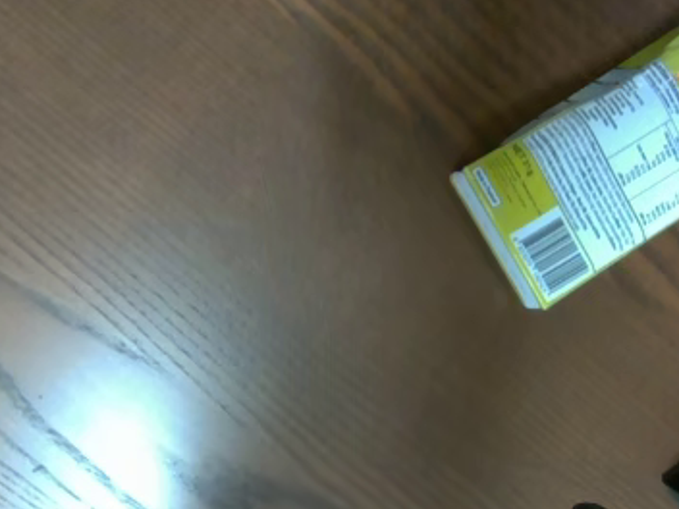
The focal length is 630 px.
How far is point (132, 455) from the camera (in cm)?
33.8
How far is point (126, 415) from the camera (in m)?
0.335
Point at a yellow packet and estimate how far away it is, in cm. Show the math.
Position in the image: (678, 126)
Edges: (587, 87), (672, 220)
Apparent span = √((672 - 587)² + (220 - 87)²) = 158 px
Actual span ≈ 7.5 cm
Depth = focal length × actual span / apparent span = 630 × 7.5 / 158 = 29.9 cm
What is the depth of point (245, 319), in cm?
32.9
